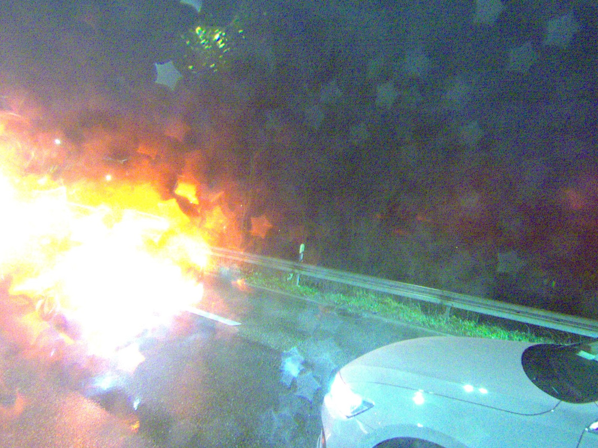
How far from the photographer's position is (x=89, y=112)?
1379 inches

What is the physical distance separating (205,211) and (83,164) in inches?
890

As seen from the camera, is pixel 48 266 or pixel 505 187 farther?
pixel 505 187

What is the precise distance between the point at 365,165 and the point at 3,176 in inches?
1791

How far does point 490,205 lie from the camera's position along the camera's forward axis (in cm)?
1486

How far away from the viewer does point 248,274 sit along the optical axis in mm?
11454

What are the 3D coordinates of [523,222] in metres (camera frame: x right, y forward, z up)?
(14.32, 22.76, 0.11)

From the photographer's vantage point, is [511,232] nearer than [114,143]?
Yes

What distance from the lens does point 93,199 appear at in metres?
23.3

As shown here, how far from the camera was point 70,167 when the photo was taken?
40.7 m

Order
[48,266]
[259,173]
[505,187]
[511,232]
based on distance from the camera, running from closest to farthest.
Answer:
1. [48,266]
2. [259,173]
3. [505,187]
4. [511,232]

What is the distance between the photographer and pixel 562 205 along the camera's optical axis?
12874mm

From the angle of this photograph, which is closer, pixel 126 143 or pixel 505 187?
pixel 505 187

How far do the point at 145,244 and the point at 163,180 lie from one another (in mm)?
17897

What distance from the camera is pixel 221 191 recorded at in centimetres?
1705

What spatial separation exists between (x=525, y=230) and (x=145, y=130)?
37.4 metres

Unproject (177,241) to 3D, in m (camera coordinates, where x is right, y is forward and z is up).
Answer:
(-1.63, 5.07, -0.23)

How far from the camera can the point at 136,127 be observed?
37.5 metres

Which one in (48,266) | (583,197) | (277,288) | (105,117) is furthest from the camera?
(105,117)

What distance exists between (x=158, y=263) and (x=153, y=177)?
1893 cm

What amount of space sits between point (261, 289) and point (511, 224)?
19.9 metres

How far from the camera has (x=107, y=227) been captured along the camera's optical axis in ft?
15.0

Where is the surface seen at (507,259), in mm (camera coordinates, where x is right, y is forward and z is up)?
(15046, 25723, -2481)
